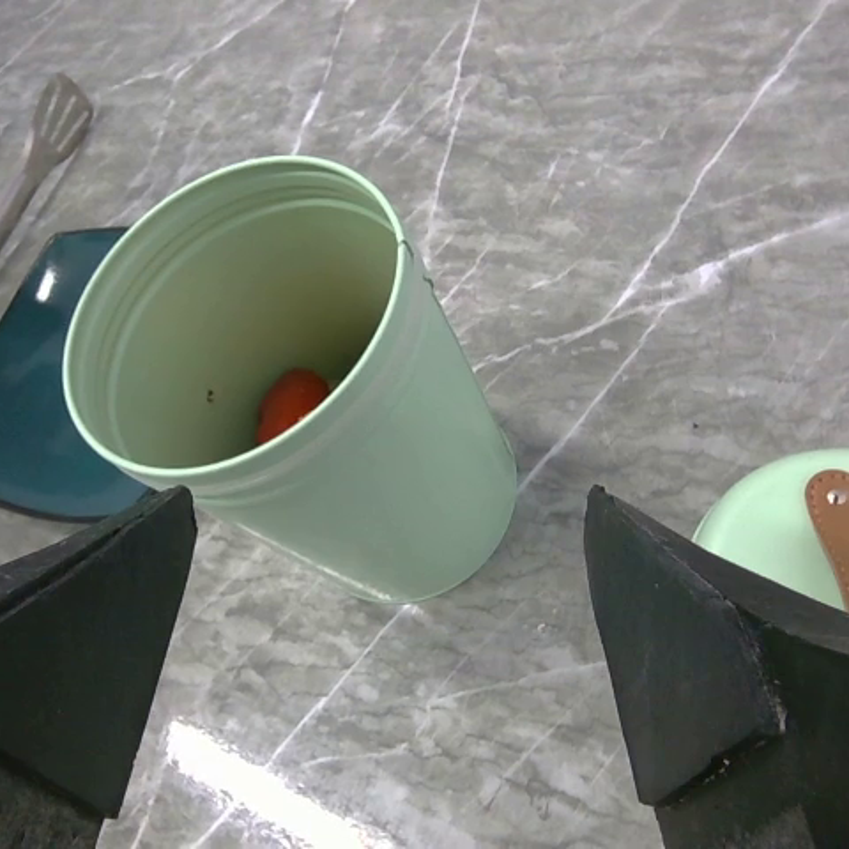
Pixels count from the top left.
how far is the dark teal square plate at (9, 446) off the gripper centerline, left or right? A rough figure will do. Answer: left 22cm
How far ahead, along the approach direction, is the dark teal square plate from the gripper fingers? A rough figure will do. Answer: 16cm
